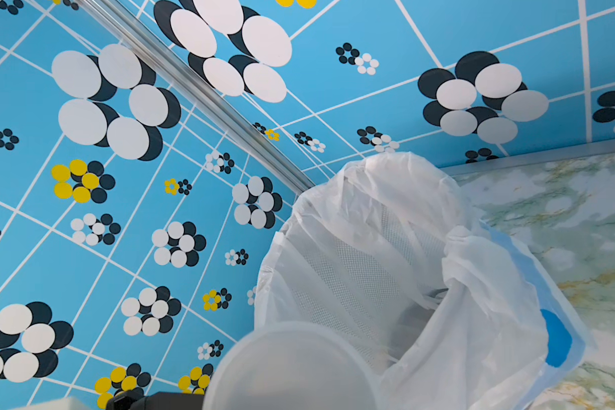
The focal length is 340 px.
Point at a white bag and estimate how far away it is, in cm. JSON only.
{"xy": [384, 264], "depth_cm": 45.6}
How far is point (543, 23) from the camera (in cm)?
38.9
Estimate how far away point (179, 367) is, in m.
0.728
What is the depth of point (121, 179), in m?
0.654
